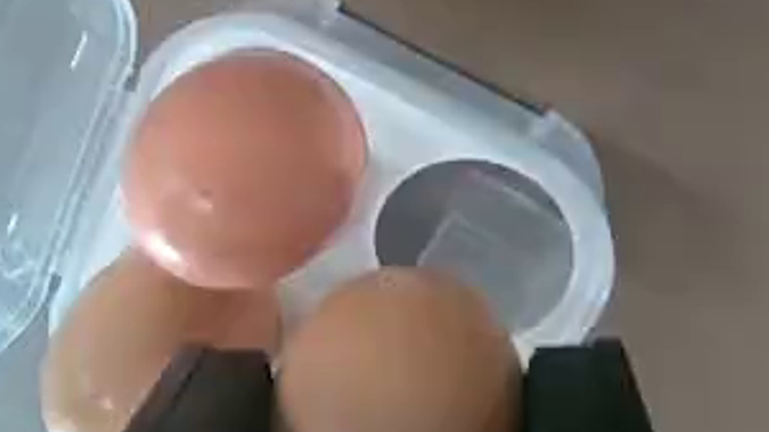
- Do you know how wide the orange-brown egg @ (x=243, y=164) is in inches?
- The orange-brown egg @ (x=243, y=164): about 1.6 in.
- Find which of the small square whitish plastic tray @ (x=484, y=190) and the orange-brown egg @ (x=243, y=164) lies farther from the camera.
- That would be the small square whitish plastic tray.
